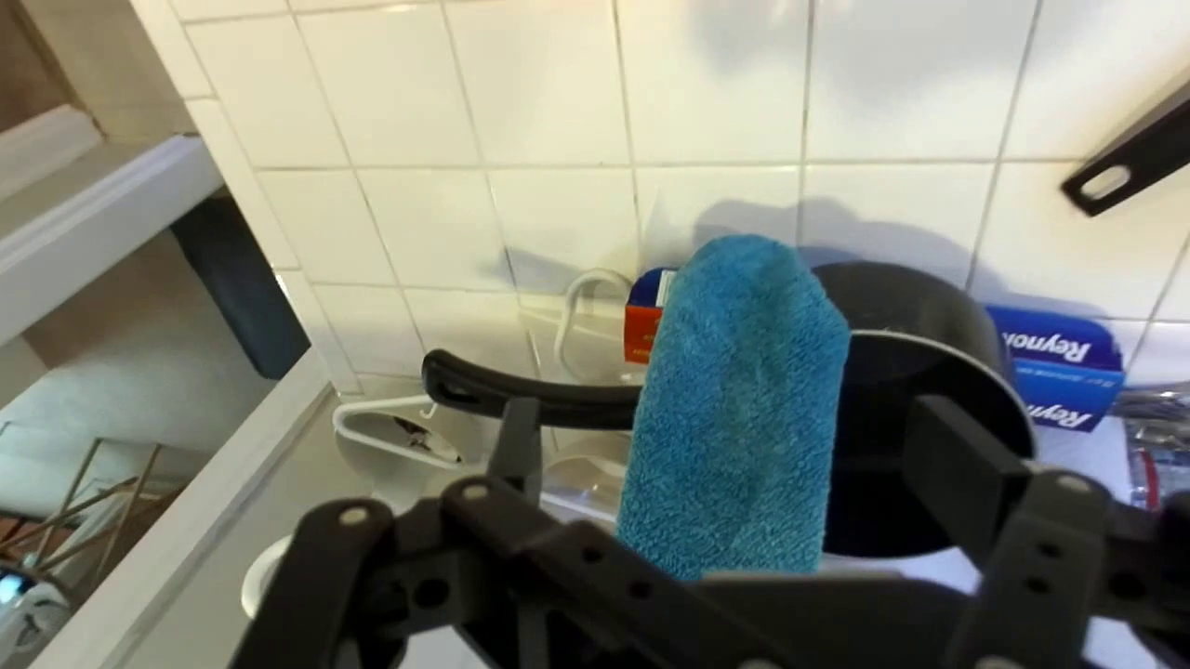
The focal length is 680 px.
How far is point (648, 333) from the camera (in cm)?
50.1
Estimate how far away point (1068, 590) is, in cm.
8.5
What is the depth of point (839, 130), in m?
0.42
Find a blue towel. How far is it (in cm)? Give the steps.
Pixel: (733, 428)
Endpoints: (640, 397), (835, 422)
Apparent size = sqrt((835 - 640)^2 + (422 - 397)^2) = 197 px
Real size: about 8.5 cm
Depth = focal length * real size / apparent size = 680 * 8.5 / 197 = 29.3 cm
